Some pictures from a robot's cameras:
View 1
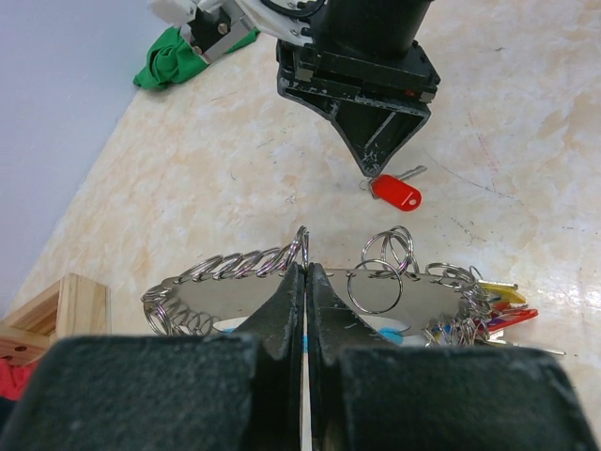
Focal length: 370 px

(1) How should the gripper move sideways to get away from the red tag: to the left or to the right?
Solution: Left
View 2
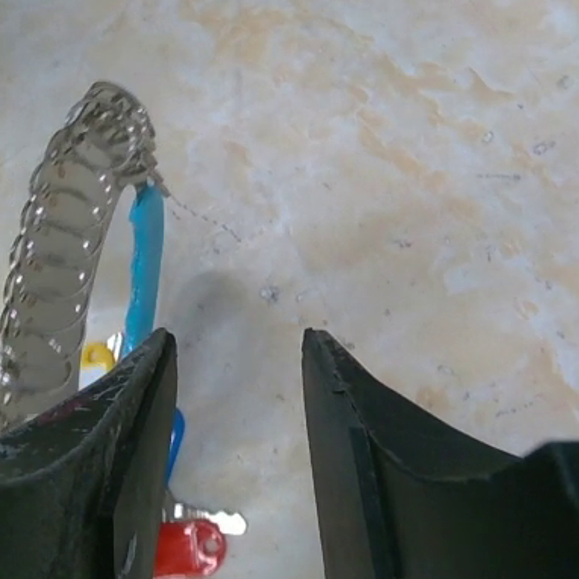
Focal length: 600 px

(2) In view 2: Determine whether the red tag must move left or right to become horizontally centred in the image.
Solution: Right
